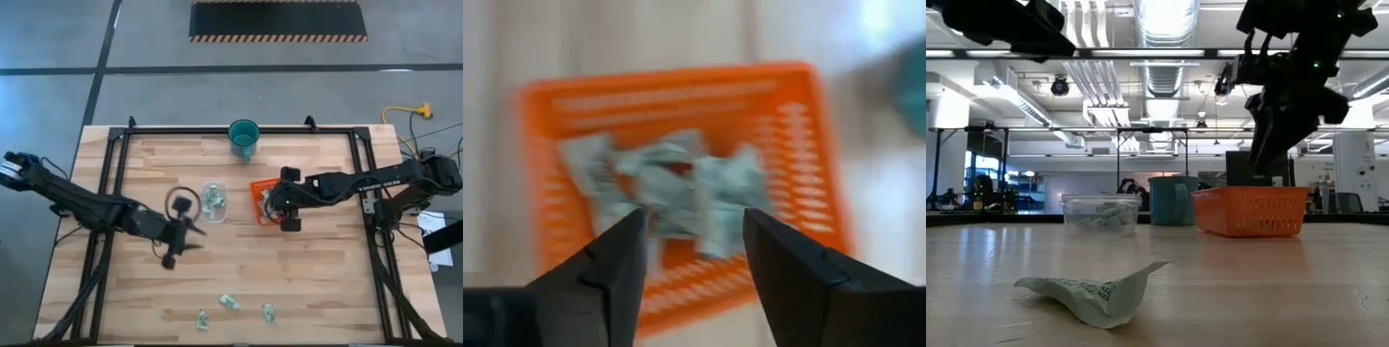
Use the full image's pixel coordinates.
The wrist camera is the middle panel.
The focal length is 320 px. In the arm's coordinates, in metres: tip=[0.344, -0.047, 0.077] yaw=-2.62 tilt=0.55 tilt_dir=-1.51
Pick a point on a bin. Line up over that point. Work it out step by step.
Bin: at (545, 130)
Where the gripper would land: (656, 220)
Offset right in the picture ≈ -0.059 m
Offset up in the picture ≈ 0.043 m
Picture right, in the arm's axes = (cos(yaw), sin(yaw)) = (cos(-2.62), sin(-2.62)) = (-0.867, -0.498)
Picture up, in the arm's axes = (-sin(yaw), cos(yaw)) = (0.498, -0.867)
Move = offset right · picture right + offset up · picture up = -0.059 · (-0.867, -0.498) + 0.043 · (0.498, -0.867) = (0.073, -0.008) m
New position = tip + move = (0.344, -0.047) + (0.073, -0.008) = (0.417, -0.055) m
Length of the move = √(0.073² + (-0.008)²) = 0.073 m
Lined up before the move (within 0.02 m)? 0.073 ≥ 0.02, so no
